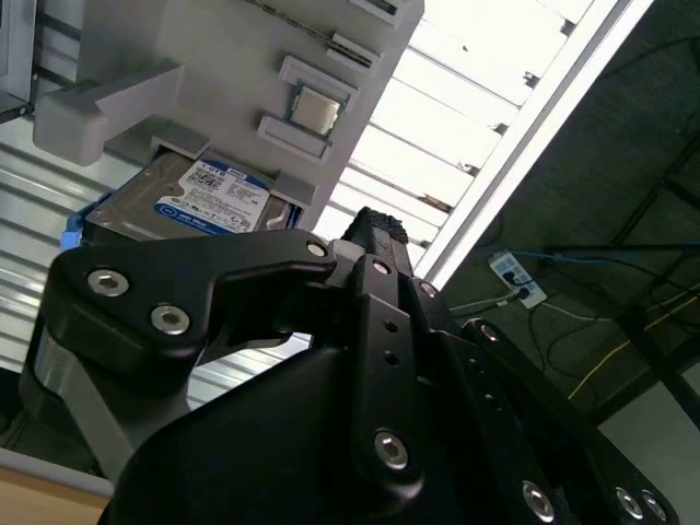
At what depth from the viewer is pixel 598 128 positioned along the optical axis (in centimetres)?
113.9

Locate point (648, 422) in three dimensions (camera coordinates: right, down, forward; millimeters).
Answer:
(1077, 582, 1539)

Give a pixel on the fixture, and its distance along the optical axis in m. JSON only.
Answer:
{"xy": [219, 66], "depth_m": 0.323}

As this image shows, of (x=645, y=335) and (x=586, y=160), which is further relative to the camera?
(x=645, y=335)

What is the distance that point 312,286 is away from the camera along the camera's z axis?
0.354 feet

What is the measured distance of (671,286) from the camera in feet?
4.504

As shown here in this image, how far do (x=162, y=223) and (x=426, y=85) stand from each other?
21.7 centimetres

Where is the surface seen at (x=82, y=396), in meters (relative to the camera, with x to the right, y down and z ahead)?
(-0.043, 0.022, 0.070)

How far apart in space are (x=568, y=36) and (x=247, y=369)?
0.444 m

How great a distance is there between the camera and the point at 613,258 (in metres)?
1.293

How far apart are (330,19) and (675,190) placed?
50.08 inches

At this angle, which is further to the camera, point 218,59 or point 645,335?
point 645,335

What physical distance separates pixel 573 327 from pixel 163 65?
154.4cm

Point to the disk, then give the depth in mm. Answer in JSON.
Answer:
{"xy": [203, 197], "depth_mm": 293}

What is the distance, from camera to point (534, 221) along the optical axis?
4.242 ft

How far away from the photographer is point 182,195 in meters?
0.284

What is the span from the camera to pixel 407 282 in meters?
0.129

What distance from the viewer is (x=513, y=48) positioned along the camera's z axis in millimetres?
316

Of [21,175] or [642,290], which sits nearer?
[21,175]
